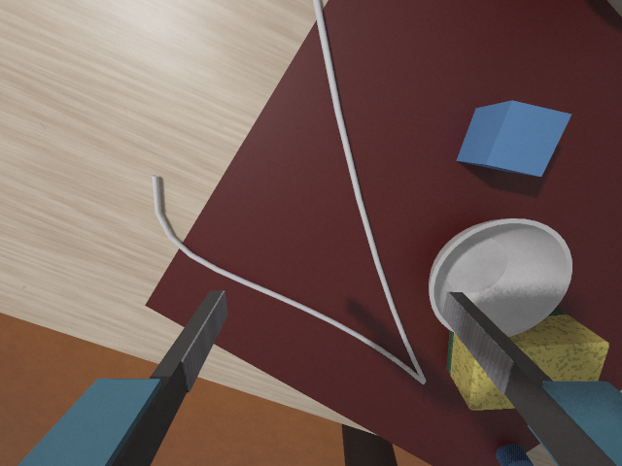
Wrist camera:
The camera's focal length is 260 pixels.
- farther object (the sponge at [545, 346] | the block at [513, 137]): sponge
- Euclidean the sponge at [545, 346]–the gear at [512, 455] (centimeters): 16.4
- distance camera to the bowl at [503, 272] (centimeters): 20.2
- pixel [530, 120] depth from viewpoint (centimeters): 14.1
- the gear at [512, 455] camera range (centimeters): 25.9
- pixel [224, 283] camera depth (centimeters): 21.5
